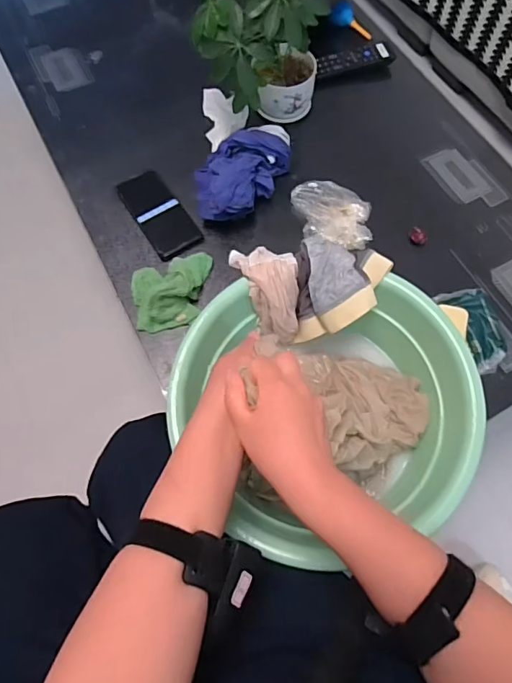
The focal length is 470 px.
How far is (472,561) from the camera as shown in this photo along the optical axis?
966 millimetres

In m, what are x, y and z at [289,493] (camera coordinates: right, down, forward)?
(0.026, 0.113, 0.354)

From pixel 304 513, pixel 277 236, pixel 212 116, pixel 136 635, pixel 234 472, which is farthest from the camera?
pixel 212 116

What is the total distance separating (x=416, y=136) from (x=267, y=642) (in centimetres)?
79.5

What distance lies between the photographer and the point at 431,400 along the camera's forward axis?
577mm

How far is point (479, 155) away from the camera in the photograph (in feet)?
2.581

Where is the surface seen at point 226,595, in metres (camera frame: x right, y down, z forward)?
(-0.022, 0.196, 0.373)

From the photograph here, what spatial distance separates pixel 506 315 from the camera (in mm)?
689

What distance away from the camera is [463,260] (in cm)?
74.0

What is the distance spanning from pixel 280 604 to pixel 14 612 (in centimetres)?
33.4

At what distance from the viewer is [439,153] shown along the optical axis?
0.800 meters

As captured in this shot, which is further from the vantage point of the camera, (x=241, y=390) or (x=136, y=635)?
(x=241, y=390)

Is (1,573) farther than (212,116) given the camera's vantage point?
No

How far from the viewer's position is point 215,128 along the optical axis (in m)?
0.837

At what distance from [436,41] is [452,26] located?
0.096 meters

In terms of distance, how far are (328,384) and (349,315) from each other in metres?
0.104

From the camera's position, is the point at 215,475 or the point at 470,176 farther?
the point at 470,176

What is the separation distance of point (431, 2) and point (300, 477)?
1.481 meters

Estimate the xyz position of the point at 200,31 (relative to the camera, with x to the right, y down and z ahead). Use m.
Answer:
(-0.076, -0.427, 0.645)

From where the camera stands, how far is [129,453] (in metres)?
0.620

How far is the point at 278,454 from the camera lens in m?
0.364

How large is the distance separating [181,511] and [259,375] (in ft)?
0.396

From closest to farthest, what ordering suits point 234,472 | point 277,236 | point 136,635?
point 136,635 → point 234,472 → point 277,236
